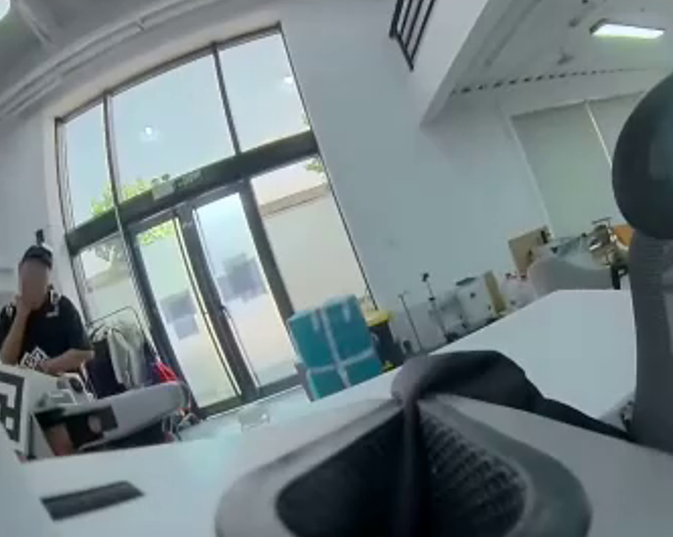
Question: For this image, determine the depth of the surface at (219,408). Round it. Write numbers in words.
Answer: three hundred sixty-five centimetres

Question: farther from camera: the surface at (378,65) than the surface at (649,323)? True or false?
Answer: true

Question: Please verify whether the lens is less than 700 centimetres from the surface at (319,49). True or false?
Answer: true

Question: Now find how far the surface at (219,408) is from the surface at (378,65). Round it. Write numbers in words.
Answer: four hundred forty-six centimetres

